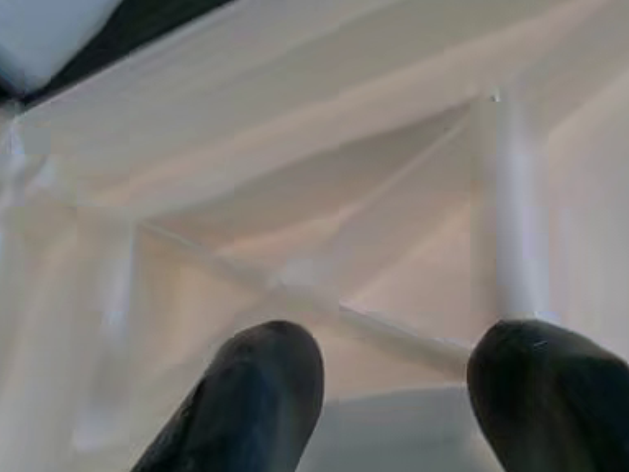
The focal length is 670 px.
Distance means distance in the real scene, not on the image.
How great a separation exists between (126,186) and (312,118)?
75 millimetres

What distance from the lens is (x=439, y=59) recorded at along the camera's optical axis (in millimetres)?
204

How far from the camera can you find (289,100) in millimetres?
234

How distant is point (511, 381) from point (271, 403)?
33 mm

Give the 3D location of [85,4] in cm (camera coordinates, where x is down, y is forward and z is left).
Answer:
(-12.9, 38.5, 12.7)

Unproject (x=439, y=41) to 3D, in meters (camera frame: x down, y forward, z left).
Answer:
(-0.060, 0.208, -0.039)

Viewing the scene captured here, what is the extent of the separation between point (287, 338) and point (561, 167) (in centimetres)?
10.3

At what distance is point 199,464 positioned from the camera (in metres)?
0.063

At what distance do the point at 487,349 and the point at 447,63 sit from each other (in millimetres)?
127

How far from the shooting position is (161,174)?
0.245 m

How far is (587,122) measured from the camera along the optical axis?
0.167 m

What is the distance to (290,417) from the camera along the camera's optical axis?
78 millimetres

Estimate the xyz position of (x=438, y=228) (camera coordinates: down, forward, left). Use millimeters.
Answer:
(-2, 175, -33)

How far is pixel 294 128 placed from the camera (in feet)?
0.740

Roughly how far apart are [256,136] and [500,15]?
8.8cm

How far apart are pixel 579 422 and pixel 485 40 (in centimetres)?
15.4

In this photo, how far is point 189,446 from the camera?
66mm

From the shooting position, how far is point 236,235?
21.8 cm
